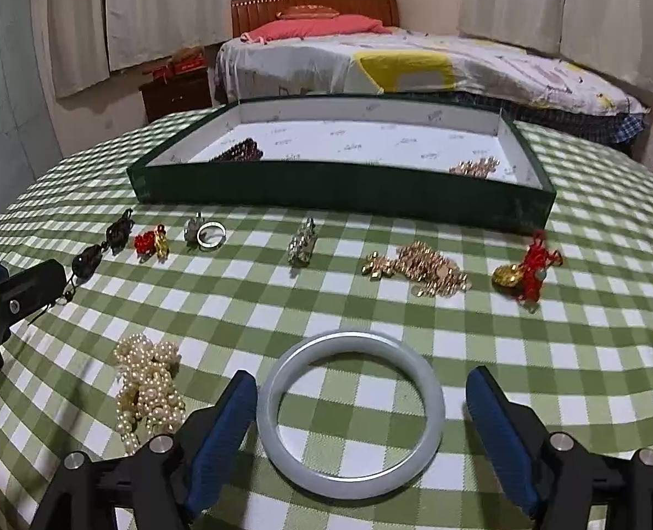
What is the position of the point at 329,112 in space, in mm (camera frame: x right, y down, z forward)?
(0, -185, 380)

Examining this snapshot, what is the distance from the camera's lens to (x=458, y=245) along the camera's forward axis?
0.189m

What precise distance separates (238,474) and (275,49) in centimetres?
114.0

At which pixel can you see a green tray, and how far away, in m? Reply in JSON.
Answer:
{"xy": [349, 192], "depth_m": 0.213}

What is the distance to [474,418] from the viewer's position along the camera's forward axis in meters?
0.097

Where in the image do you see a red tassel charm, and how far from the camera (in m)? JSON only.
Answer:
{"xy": [527, 269], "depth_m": 0.154}

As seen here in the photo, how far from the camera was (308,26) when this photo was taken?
5.802ft

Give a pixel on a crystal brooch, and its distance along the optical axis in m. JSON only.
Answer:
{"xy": [301, 241], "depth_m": 0.192}

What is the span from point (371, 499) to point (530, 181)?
236mm

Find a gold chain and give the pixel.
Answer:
[419,266]

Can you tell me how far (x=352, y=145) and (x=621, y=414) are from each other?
304 mm

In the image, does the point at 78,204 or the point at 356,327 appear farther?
the point at 78,204

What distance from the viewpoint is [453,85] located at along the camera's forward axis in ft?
1.946

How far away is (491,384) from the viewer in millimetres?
93

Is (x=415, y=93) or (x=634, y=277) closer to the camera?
(x=634, y=277)

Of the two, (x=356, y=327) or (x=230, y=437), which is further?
(x=356, y=327)

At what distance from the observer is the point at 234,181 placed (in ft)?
0.754

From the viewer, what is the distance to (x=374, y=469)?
0.100 meters

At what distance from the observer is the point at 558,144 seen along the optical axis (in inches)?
12.97

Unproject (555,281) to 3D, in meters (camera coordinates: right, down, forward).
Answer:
(0.129, 0.008, 0.159)

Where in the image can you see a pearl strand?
(148, 387)

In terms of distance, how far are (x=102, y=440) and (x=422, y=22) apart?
2.966 metres

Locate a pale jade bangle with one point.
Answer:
(351,415)
